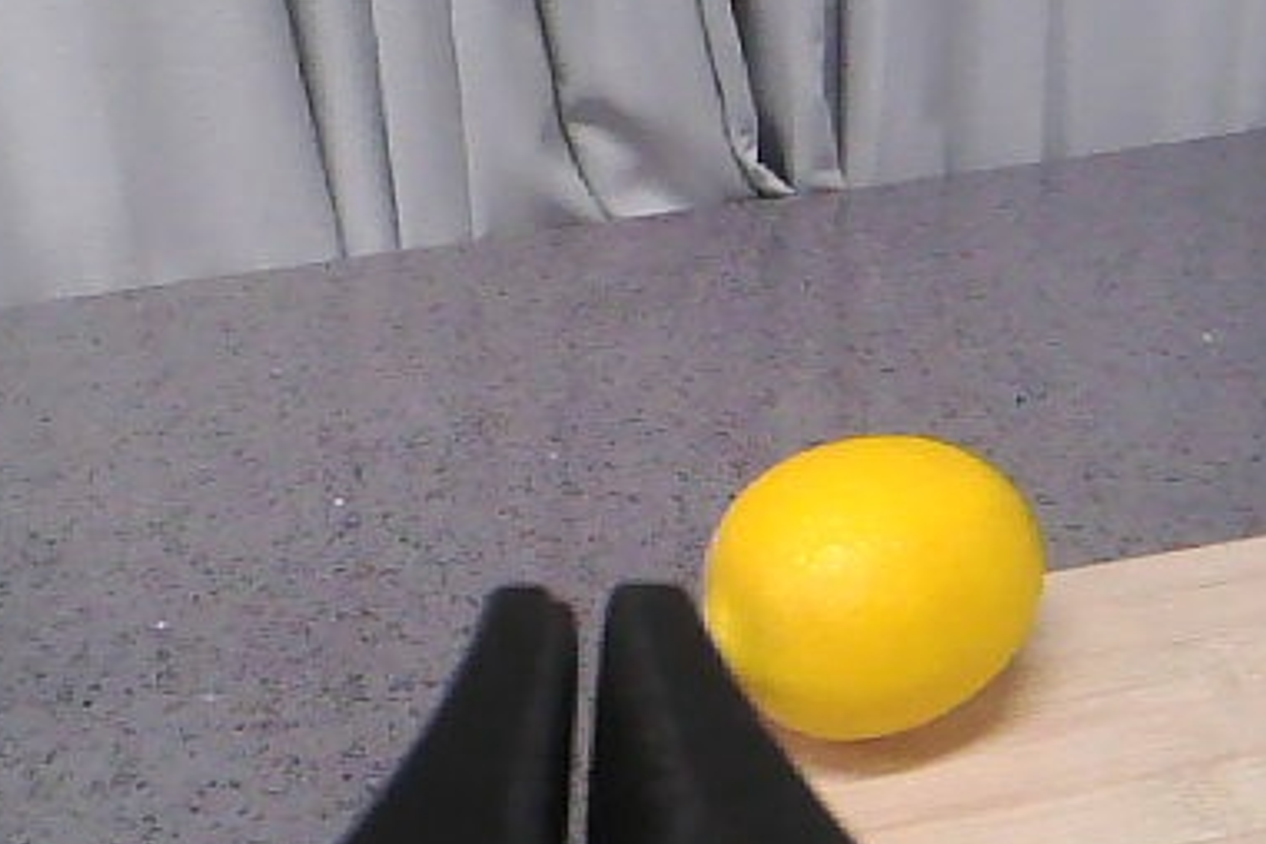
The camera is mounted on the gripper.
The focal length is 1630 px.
**Check whether the lemon measures more than 20 centimetres from side to side. Reply YES or NO.**
NO

**I'd like the distance from the camera to the lemon. Use cm.**
35.6 centimetres

